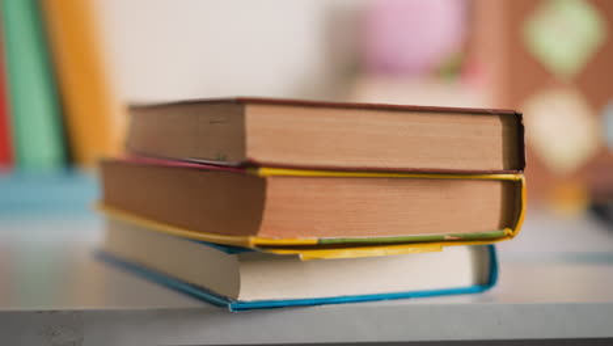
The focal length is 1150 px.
The estimated length of the blue covered book at (290, 271) is 18.8 cm.
The longest visible dimension of the stack of book at (312, 201) is 19.7 cm.
The object referred to as the yellow covered book at (313, 209) is roughly 19.3 cm long.
